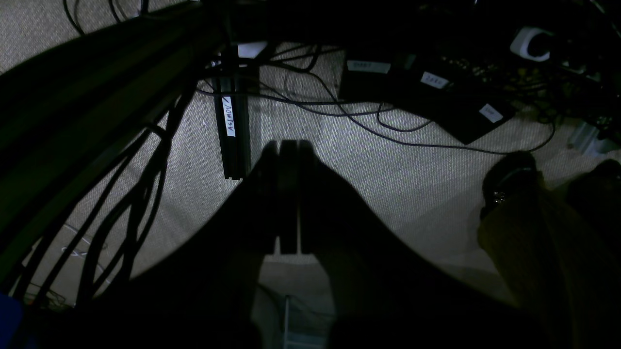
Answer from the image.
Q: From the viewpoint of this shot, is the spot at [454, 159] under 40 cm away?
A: No.
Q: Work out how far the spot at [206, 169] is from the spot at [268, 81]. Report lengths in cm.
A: About 29.9 cm.
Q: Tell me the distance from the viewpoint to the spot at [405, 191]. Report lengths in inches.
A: About 29.5 in.
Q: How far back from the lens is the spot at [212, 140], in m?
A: About 0.661 m.
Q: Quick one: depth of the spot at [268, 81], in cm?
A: About 58.2 cm.
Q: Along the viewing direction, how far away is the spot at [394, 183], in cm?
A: About 73.4 cm.
